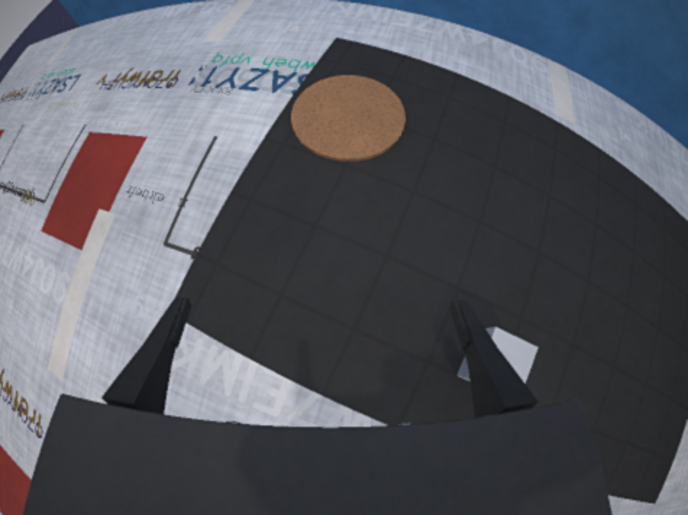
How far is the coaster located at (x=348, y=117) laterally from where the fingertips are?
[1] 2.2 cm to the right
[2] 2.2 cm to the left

1

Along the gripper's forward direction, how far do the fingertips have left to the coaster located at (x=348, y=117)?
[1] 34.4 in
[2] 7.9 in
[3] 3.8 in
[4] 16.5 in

2

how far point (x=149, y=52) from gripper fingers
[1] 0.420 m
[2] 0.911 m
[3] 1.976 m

1

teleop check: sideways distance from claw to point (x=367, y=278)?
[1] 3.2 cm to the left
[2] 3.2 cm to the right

2

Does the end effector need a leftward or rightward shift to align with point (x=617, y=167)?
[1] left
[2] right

2

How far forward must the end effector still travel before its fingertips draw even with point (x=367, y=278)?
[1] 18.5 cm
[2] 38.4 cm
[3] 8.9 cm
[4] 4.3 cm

3

